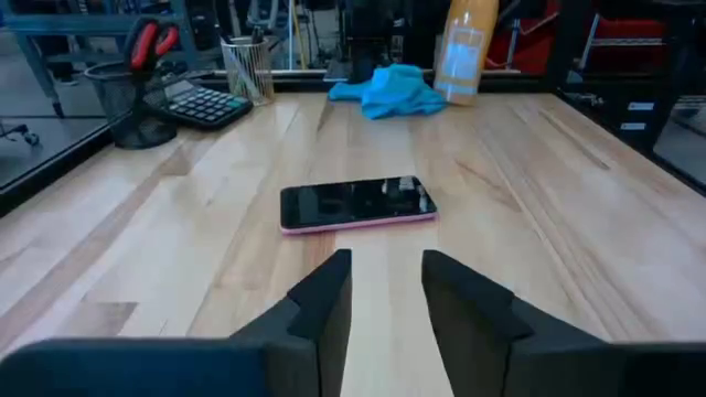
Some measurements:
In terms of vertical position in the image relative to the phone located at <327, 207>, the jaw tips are further down.
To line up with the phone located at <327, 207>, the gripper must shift left.
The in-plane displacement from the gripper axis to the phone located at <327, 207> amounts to 41 mm to the left and 74 mm down.
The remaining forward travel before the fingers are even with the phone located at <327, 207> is 242 mm.
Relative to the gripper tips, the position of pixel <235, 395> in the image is lower.
